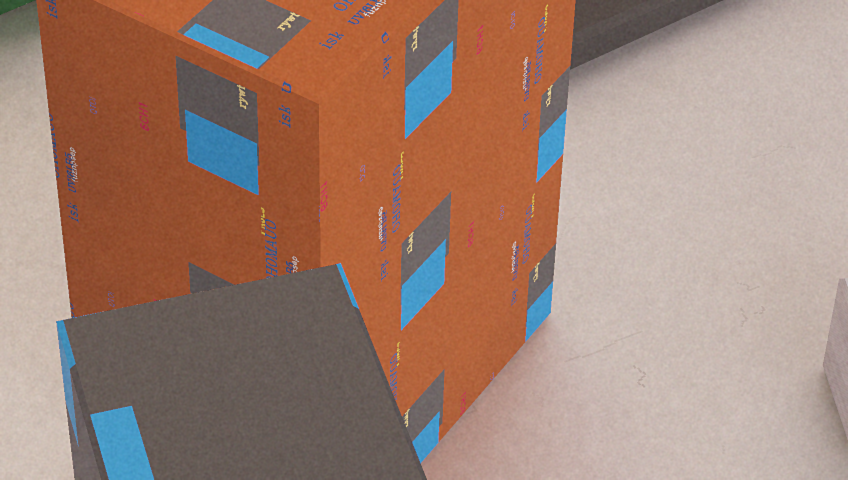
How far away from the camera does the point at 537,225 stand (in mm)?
585

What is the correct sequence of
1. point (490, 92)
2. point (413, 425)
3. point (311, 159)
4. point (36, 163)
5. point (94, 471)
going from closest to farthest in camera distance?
point (94, 471)
point (311, 159)
point (490, 92)
point (413, 425)
point (36, 163)

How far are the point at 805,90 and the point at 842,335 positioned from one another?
0.108 m

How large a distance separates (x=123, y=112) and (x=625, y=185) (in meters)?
0.185

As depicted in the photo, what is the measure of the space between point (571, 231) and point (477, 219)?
89 mm

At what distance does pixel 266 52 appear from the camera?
1.550ft

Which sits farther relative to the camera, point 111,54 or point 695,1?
point 695,1

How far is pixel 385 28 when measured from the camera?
0.478 meters

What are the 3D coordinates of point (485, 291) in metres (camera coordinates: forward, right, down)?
(0.574, 0.014, 0.011)

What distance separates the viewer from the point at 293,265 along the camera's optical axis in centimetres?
49.8

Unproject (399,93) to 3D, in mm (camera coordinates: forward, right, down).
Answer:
(492, -5, -28)

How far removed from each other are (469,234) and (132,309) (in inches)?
8.91

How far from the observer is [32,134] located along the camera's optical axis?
658 millimetres

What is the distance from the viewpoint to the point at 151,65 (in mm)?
485

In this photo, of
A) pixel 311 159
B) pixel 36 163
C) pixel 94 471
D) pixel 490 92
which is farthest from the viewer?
pixel 36 163

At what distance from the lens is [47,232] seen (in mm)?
633

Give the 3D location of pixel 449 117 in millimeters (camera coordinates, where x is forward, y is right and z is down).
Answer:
(517, 5, -24)

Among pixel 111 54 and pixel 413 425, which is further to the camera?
pixel 413 425

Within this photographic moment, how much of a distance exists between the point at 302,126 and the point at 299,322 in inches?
5.70

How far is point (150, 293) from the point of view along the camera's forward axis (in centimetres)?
53.2

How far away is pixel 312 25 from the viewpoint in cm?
47.8

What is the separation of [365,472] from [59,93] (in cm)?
21.3

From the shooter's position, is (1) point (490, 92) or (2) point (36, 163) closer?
(1) point (490, 92)
